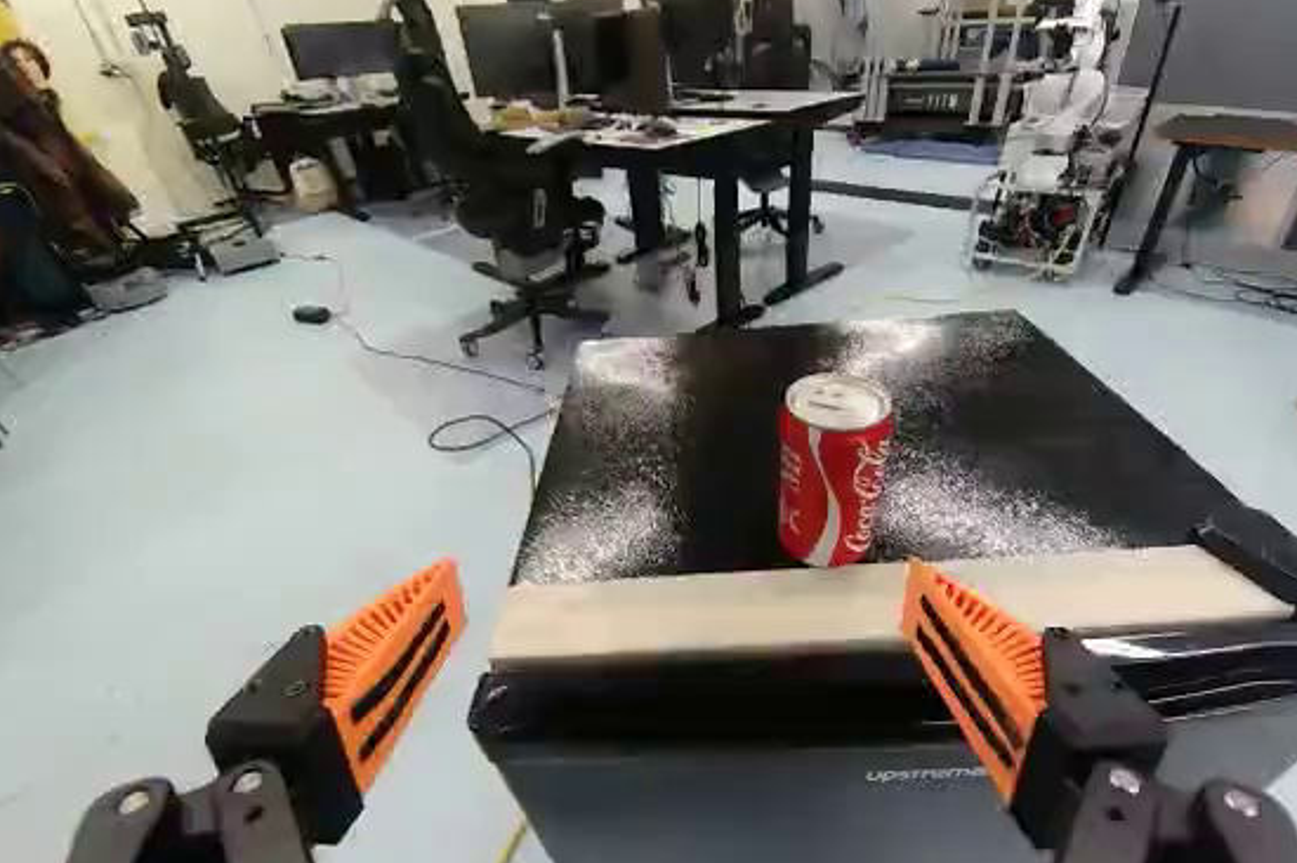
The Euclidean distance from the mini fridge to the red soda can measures 267mm.
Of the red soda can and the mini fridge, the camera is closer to the red soda can.
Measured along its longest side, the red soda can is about 113mm.
